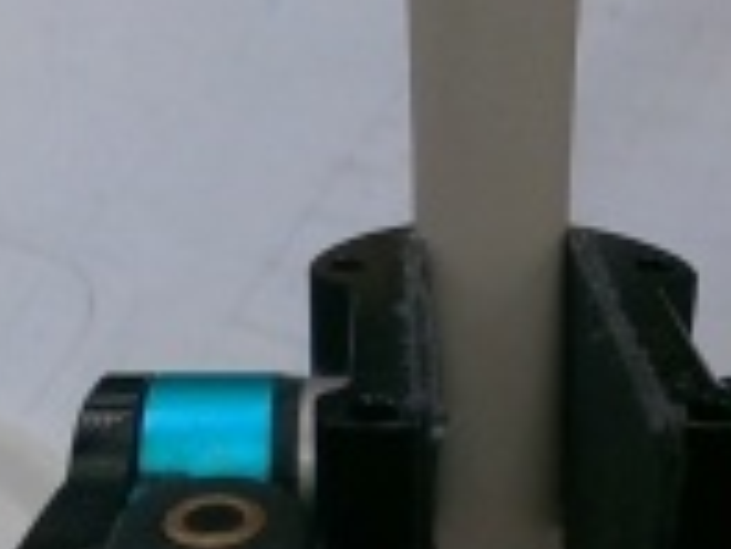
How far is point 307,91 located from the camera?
0.353 m

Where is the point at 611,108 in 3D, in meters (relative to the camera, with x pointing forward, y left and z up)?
(0.320, -0.066, 0.044)

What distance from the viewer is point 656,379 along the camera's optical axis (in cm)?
7.5

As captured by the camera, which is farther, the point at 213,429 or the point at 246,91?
the point at 246,91

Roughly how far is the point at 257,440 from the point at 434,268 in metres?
0.022

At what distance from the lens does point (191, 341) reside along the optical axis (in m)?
0.294

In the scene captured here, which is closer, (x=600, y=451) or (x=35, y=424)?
(x=600, y=451)

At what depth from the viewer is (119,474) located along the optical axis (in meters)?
0.076

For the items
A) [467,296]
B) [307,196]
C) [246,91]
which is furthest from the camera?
[246,91]

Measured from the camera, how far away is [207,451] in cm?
7.6

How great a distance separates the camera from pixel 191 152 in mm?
346

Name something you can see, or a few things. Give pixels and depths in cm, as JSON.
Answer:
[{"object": "pale handle", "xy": [490, 30], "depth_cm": 8.8}]

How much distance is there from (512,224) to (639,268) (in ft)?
0.033

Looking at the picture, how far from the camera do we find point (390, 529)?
0.071m

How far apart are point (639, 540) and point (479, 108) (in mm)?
34

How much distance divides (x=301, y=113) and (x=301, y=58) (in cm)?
2.7

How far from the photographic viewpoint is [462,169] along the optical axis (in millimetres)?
90

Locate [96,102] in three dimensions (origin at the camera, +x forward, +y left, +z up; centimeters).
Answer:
(37.3, 8.3, 5.3)
